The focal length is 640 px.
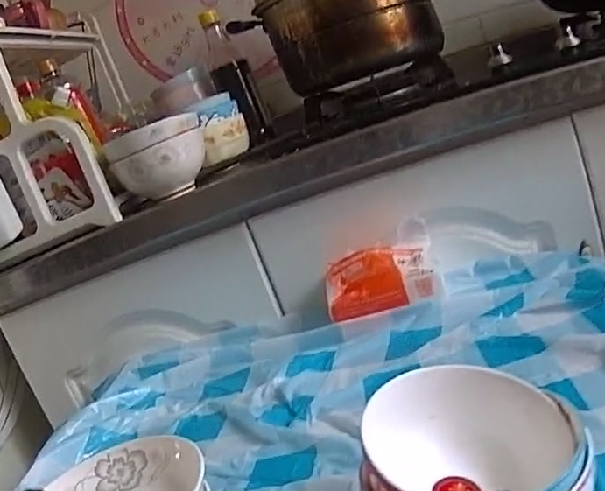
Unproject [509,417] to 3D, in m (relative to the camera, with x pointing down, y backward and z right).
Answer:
(0.097, -0.359, 0.122)

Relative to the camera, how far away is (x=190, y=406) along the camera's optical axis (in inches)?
26.05

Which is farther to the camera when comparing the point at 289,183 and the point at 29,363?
the point at 29,363

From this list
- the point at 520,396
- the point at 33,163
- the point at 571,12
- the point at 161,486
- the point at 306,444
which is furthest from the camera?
the point at 571,12

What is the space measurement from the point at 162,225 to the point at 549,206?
0.46 meters

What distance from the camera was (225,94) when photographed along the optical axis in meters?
0.92

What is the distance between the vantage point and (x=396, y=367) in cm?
59.5

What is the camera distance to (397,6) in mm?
868

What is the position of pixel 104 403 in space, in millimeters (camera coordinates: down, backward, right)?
(176, -703, -225)

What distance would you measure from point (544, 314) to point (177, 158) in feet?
1.50

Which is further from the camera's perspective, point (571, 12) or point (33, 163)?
point (571, 12)

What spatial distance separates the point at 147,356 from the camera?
0.82 metres

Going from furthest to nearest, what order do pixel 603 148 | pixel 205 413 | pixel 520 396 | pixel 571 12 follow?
pixel 571 12 → pixel 603 148 → pixel 205 413 → pixel 520 396

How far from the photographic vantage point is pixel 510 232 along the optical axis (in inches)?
29.42

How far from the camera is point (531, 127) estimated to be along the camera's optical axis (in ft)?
2.34

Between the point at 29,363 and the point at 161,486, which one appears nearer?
the point at 161,486

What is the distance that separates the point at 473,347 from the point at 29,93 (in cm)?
68.5

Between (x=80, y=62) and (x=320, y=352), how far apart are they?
2.588 ft

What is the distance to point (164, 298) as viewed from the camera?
32.09 inches

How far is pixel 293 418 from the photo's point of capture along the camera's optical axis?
0.57 m

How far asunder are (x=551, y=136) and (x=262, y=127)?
0.44 metres

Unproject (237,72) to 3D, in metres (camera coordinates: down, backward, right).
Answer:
(-0.268, -0.978, -0.096)

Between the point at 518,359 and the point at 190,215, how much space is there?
41.3cm
